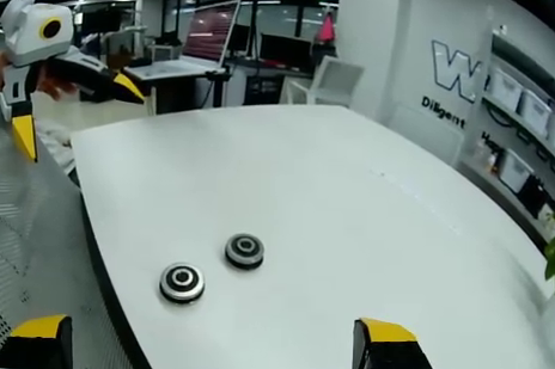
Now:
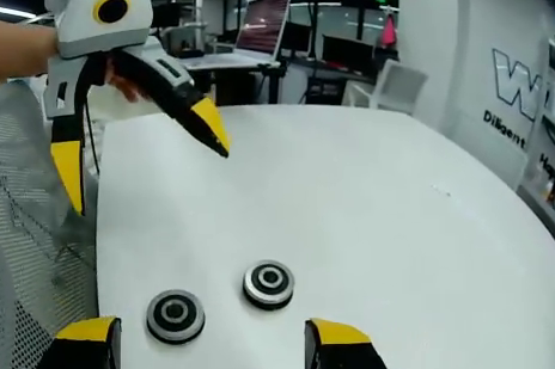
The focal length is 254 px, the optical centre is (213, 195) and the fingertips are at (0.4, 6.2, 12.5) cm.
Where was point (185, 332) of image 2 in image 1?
[192, 292]
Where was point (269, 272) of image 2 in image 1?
[244, 242]
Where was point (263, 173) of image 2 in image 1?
[221, 168]
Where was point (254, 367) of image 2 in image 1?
[247, 311]
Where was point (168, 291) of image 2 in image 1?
[174, 264]
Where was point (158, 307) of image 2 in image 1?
[169, 275]
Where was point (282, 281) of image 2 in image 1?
[255, 247]
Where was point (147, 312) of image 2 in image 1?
[160, 280]
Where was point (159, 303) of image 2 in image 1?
[170, 273]
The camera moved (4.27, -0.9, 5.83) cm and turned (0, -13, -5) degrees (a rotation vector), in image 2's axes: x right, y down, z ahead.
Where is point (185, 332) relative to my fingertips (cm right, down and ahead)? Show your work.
Match in image 1: (192, 292)
Lens distortion: noticeable, but triangulation still works here
Without the rotation = (192, 292) rotated by (0, 13, 5) degrees = (241, 293)
Shift in x = 241 − 185 = 56 px
Pixels from centre = 241 − 213 = 28 px
Depth = (focal length × move right − pixels from centre × move ahead) ÷ shift = (254 × 4.27 − 28 × 5.83) ÷ 56 = (1084.58 − 163.24) ÷ 56 = 921.34 ÷ 56 = 16.5 cm
Right of the camera ≈ -2.0 cm
Down from the camera ≈ 10.0 cm
From the fingertips = (right, down, depth) − fingertips = (-2.0, 10.0, 16.5) − (0.4, 6.2, 12.5) = (-2.4, 3.8, 4.0) cm
Is that point where the fingertips would close? no
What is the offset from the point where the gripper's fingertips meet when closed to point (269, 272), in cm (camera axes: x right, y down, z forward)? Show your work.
Match in image 1: (244, 242)
Lens distortion: too large to triangulate
Estimated depth ≈ 19.9 cm
Right of the camera ≈ 4.6 cm
Down from the camera ≈ 6.4 cm
From the fingertips = (right, down, depth) − fingertips = (4.6, 6.4, 19.9) − (0.4, 6.2, 12.5) = (4.2, 0.2, 7.4) cm
Is that point where the fingertips would close? no
